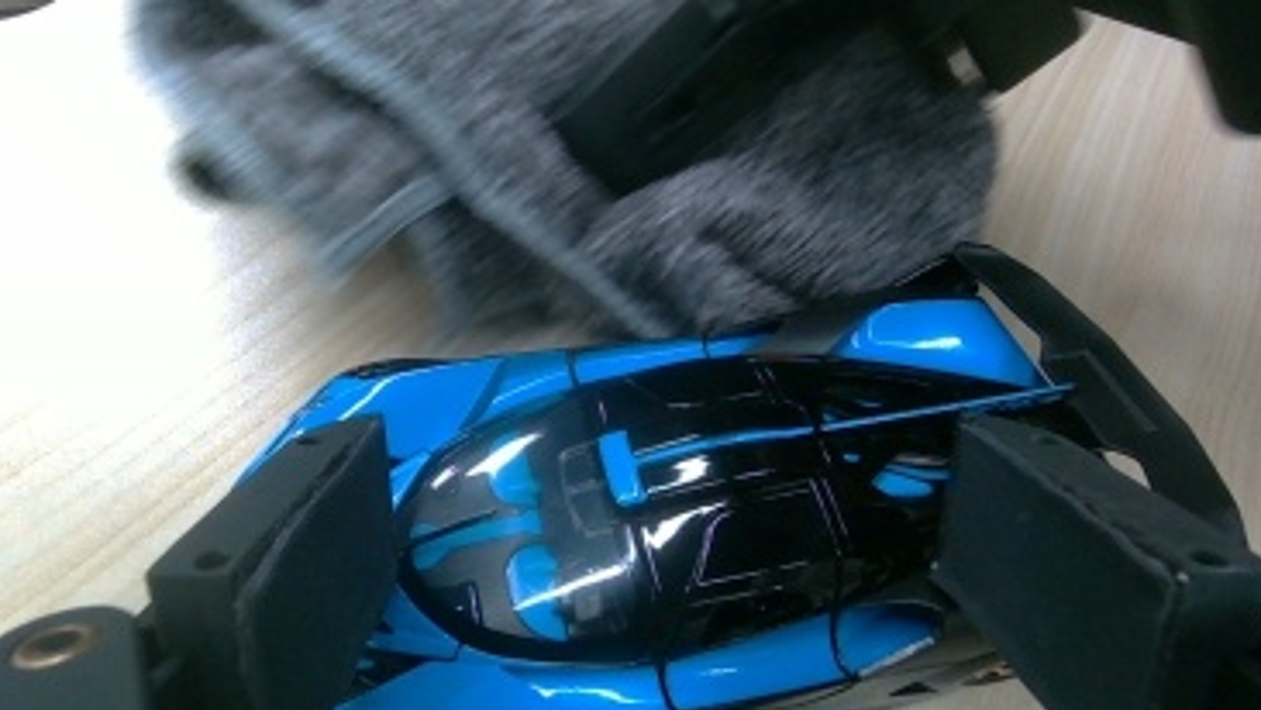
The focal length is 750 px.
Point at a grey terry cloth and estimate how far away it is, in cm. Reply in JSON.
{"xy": [366, 105], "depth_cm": 11.7}
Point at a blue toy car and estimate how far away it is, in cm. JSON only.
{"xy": [663, 604], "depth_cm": 8.6}
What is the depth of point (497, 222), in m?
0.126
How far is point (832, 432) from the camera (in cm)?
9.8
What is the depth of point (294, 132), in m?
0.116
